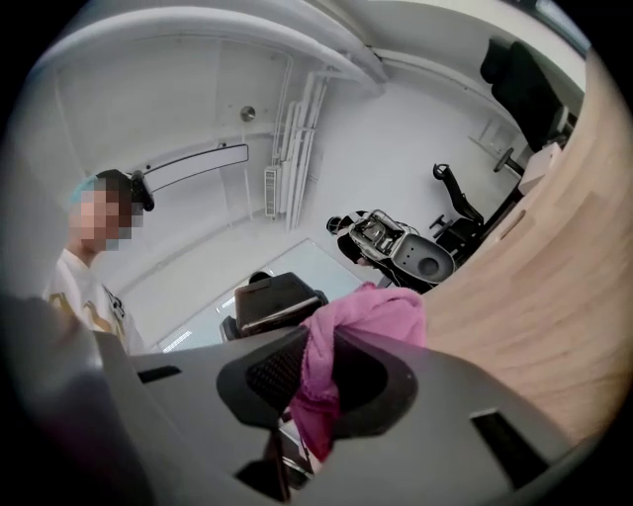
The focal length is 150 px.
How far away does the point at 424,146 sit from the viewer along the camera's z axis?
1264 mm

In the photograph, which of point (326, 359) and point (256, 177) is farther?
point (256, 177)

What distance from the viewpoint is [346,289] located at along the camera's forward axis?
2546 mm

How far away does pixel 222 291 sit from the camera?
2.08 meters

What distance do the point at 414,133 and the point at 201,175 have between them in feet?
9.20

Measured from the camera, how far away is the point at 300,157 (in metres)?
2.06

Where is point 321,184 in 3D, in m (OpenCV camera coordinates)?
(0.032, -1.228, 2.508)

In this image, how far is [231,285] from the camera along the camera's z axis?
7.126 ft

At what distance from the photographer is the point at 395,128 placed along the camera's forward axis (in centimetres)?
135.7

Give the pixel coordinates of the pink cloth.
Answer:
(371, 317)

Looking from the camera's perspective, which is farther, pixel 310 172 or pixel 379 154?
pixel 310 172

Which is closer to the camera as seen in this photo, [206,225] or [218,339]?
[218,339]

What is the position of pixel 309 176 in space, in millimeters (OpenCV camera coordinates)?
(-207, -1439, 2600)

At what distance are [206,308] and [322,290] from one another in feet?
6.16

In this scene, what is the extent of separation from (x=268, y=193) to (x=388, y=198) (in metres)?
1.82

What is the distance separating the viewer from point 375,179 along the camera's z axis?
1.87 metres

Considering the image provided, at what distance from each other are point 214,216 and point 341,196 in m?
2.23

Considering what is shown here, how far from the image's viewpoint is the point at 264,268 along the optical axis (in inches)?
97.91
